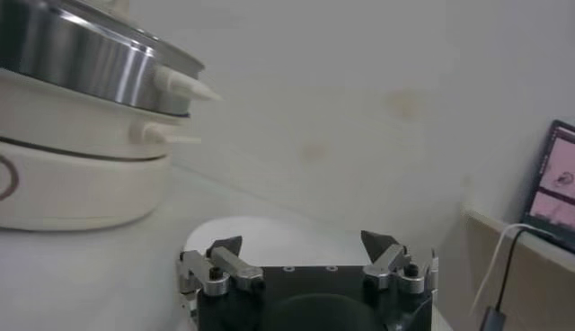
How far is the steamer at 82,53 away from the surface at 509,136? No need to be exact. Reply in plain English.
About 819 millimetres, straight-line.
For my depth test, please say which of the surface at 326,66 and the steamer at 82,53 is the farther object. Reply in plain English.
My answer is the surface at 326,66.
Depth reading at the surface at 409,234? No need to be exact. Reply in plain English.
Close to 714 millimetres.
